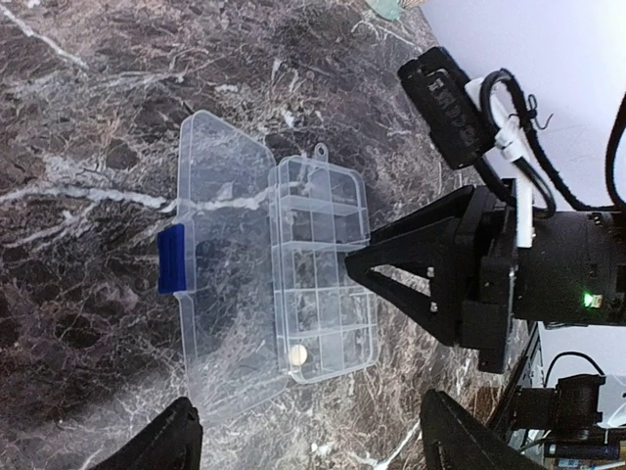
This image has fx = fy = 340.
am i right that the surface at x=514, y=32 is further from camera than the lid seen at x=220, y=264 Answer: Yes.
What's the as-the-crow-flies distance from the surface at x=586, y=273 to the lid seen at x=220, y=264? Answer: I get 0.175 m.
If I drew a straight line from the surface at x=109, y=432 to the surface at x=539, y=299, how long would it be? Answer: Close to 0.203 m.
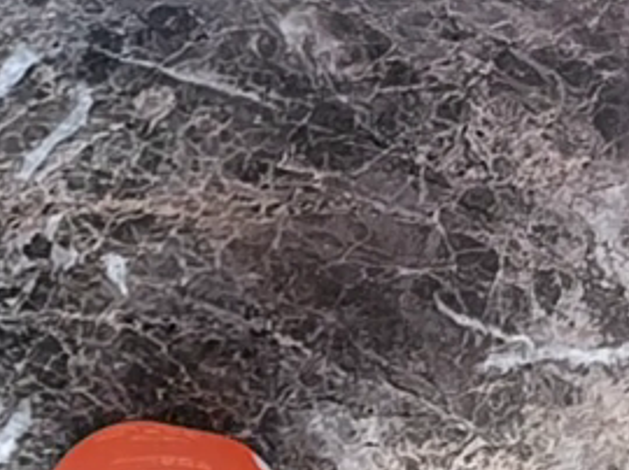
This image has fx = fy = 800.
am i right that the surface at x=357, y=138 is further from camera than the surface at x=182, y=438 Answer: Yes.
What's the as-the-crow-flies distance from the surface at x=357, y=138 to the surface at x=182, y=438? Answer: I get 0.074 m.
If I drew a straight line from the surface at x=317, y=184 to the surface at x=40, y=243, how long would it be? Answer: Close to 0.060 m.
